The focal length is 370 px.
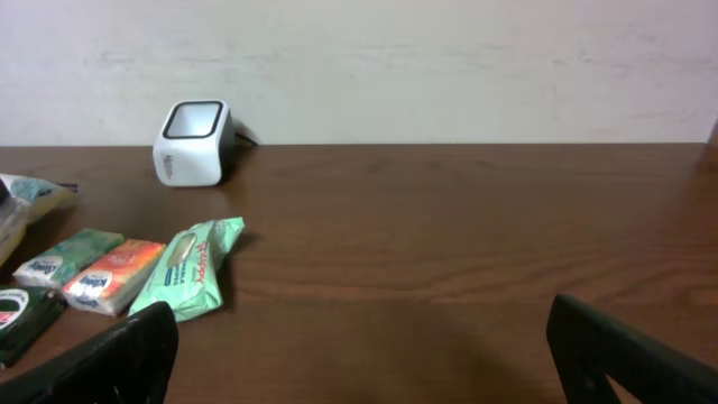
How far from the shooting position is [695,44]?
53.1 cm

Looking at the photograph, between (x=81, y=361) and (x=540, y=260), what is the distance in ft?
1.23

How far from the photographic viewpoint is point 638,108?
1.899 ft

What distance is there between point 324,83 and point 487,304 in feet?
1.33

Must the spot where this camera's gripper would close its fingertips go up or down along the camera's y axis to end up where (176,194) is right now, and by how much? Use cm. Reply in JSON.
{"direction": "up", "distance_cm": 4.2}

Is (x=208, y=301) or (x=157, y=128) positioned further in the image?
(x=157, y=128)

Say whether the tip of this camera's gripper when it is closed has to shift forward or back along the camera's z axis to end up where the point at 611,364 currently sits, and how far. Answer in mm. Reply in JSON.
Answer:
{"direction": "back", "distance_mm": 21}

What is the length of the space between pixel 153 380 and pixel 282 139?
21.98 inches

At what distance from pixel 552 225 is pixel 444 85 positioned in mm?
272

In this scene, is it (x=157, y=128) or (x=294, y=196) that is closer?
(x=294, y=196)

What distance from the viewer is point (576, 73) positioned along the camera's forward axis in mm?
553

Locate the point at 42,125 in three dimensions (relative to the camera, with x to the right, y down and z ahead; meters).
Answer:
(-0.536, -0.129, 0.615)

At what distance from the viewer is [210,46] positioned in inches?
21.36

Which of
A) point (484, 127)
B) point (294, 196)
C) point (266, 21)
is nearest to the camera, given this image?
point (294, 196)

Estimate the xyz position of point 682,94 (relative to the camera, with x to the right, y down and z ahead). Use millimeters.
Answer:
(515, -166, 568)

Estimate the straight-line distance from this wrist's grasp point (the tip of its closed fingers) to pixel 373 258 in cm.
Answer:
27.3

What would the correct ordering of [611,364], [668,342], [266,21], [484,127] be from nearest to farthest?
[611,364]
[668,342]
[266,21]
[484,127]

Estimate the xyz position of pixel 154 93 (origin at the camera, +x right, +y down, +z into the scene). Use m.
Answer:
(-0.325, -0.172, 0.582)

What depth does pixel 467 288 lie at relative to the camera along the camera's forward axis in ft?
1.07

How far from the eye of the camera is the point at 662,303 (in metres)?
0.31

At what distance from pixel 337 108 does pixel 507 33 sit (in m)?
0.28

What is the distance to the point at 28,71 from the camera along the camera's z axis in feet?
1.86

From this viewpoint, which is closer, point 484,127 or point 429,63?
point 429,63

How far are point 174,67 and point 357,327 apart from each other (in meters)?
0.49

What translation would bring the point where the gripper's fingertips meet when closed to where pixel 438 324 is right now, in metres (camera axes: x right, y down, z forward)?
(0.067, 0.066, 0.200)

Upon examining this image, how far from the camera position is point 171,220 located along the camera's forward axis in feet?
1.42

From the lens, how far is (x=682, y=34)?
0.52m
